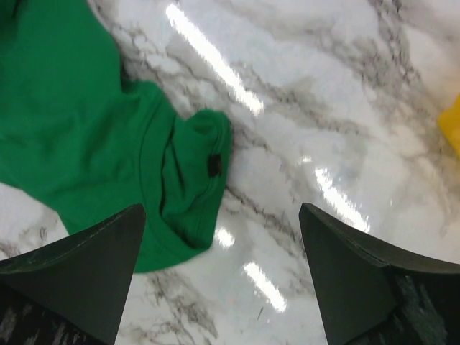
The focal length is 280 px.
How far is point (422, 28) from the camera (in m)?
0.217
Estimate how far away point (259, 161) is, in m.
0.245
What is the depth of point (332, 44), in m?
0.228
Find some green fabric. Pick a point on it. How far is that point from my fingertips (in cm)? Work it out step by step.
Where the fingertips would meet: pixel (220, 211), depth ≈ 14.9 cm
Green fabric: pixel (95, 143), depth ≈ 23.7 cm
Forward = object depth - fingertip depth = 23.7 - 14.9 = 8.8 cm
Right of the fingertips ≈ -11.0 cm
Down from the fingertips ≈ -4.6 cm
Straight-line distance = sqrt(forward^2 + right^2 + down^2) = sqrt(8.8^2 + (-11.0)^2 + (-4.6)^2) = 14.8 cm
